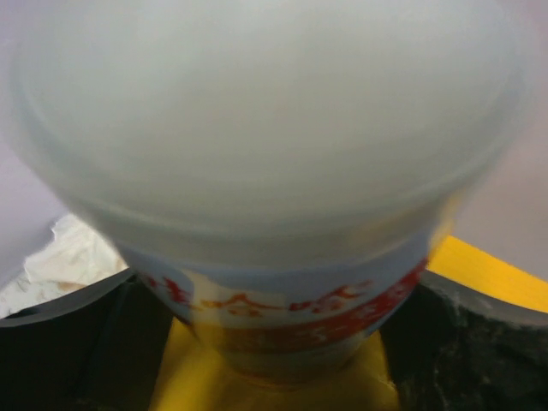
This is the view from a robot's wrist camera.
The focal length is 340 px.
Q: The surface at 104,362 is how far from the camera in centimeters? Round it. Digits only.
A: 8
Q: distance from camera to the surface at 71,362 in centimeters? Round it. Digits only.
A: 7
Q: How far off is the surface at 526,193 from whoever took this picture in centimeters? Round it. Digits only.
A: 37
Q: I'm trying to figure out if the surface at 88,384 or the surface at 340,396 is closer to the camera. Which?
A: surface at 88,384
